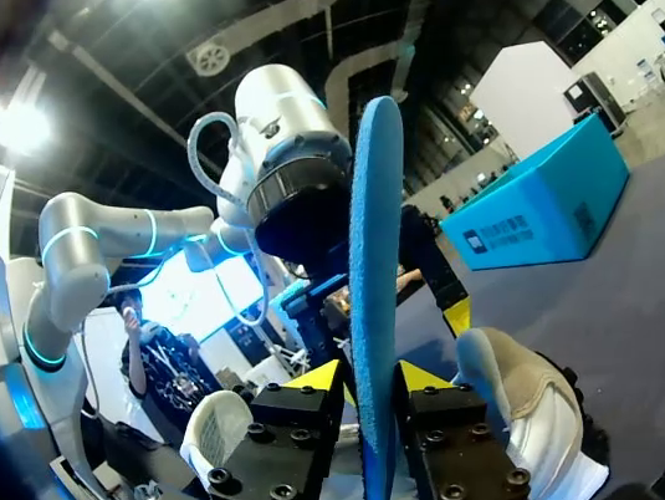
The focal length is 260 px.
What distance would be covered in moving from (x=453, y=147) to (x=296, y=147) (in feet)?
26.600

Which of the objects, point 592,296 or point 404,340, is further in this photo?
point 404,340

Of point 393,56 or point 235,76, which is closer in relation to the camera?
point 235,76

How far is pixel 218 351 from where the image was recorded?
159.80 inches

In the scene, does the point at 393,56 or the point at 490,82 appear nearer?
the point at 490,82

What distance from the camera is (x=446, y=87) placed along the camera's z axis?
5.936 metres

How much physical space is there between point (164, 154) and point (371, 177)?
681.9cm

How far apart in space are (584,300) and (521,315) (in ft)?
0.310

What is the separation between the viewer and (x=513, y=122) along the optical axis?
13.818 ft

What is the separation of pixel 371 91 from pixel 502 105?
3.481 meters

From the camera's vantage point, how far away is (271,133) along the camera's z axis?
213 mm

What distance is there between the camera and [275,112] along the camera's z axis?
0.221 meters

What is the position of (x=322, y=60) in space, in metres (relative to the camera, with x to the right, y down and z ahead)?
(-0.410, -4.442, 4.976)

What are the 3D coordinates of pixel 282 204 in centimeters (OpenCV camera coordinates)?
(-2.7, -2.4, 13.6)

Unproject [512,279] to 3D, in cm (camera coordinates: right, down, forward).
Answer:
(30.0, 4.6, 36.1)

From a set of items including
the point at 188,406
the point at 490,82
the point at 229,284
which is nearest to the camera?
the point at 188,406

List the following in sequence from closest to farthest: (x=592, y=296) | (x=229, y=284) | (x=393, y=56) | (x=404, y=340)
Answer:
(x=592, y=296), (x=404, y=340), (x=229, y=284), (x=393, y=56)

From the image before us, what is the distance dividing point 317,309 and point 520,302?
0.278m

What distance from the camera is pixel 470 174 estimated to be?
6595 mm

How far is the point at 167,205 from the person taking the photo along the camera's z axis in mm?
5800

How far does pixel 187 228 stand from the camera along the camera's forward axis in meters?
0.557

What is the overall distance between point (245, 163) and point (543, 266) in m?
0.444

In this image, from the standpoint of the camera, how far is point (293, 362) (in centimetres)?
384.1
